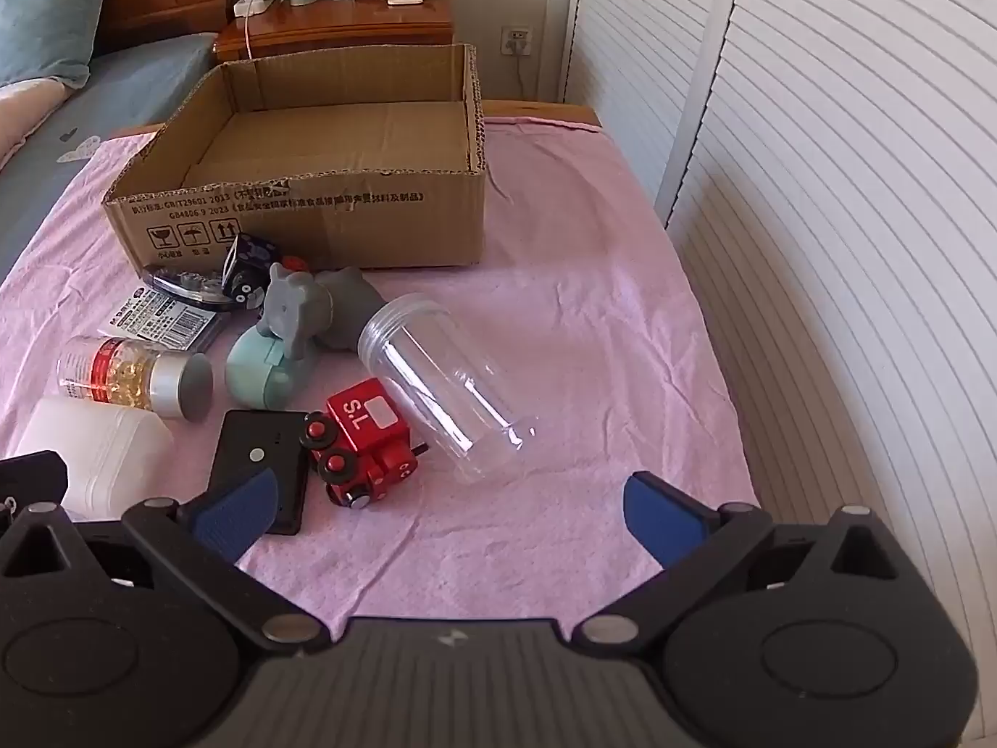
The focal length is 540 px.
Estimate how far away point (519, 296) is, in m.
0.34
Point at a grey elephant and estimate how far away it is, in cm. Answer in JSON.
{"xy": [331, 306], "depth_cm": 28.0}
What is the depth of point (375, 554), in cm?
23.7
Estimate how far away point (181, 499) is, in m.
0.25
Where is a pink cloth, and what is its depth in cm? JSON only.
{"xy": [580, 299], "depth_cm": 34.3}
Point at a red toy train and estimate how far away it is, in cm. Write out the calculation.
Position in the image: (359, 443)
Edges: (327, 401), (389, 489)
Apparent span = sqrt((389 - 327)^2 + (489 - 401)^2) = 108 px
Physical span ≈ 5.3 cm
Depth = focal length * physical span / apparent span = 540 * 5.3 / 108 = 26.5 cm
